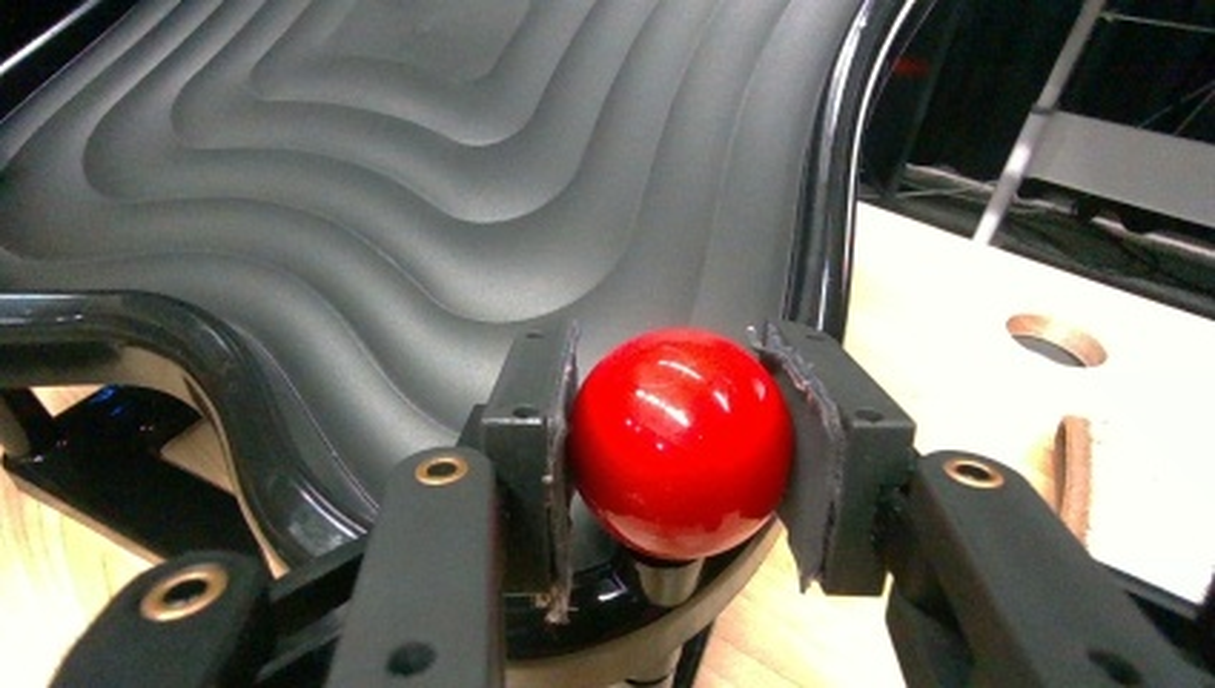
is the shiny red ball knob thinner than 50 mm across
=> yes
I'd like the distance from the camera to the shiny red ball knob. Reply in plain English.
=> Roughly 80 mm.
